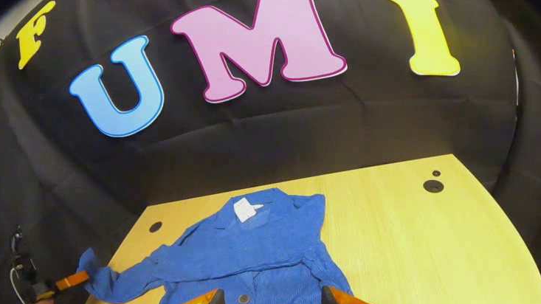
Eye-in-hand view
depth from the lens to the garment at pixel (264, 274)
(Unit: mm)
402
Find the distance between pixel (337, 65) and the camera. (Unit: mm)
503
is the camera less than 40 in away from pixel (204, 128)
yes
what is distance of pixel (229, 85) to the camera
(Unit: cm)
56.6
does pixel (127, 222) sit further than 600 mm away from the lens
yes
